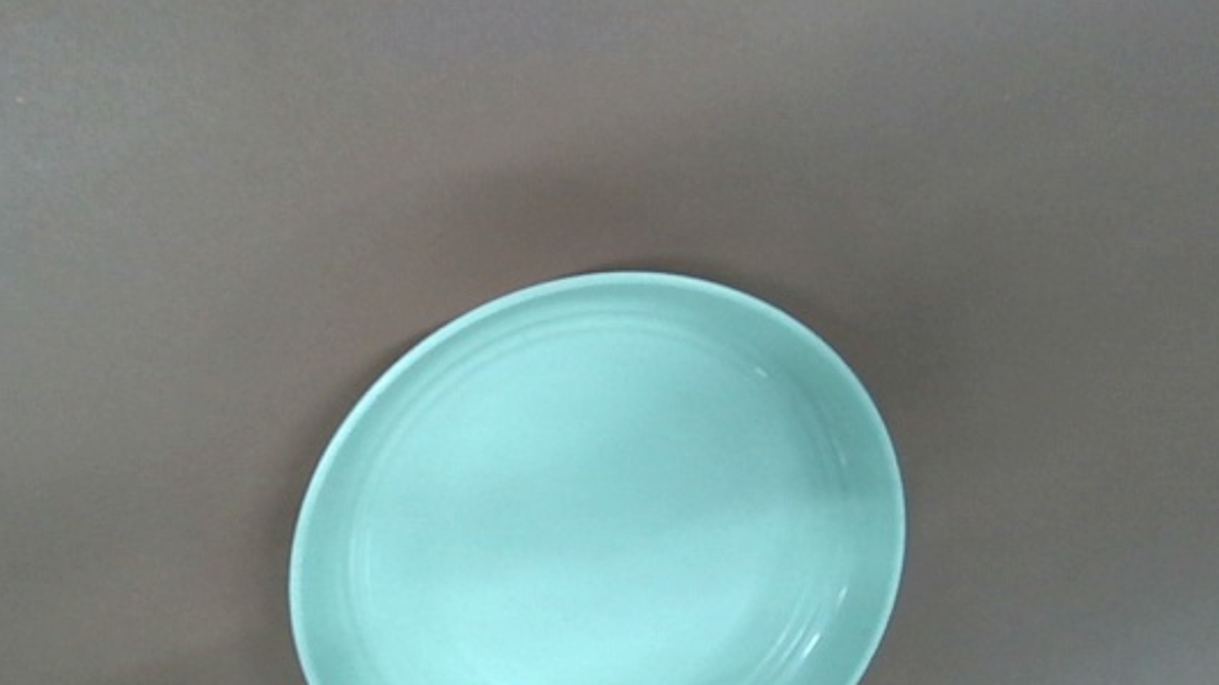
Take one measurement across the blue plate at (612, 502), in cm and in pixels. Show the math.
Real span ≈ 19.5 cm
Edges: (307, 493), (899, 576)
Apparent span = √((899 − 307)² + (576 − 493)²) = 598 px
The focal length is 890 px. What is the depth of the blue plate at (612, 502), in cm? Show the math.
Depth = focal length × real span ÷ apparent span = 890 × 19.5 ÷ 598 = 29.0 cm
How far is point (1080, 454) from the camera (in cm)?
33.2
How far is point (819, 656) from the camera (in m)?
0.320
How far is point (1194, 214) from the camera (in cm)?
30.7
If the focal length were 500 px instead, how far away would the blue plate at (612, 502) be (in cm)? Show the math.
Depth = focal length × real span ÷ apparent span = 500 × 19.5 ÷ 598 = 16.3 cm
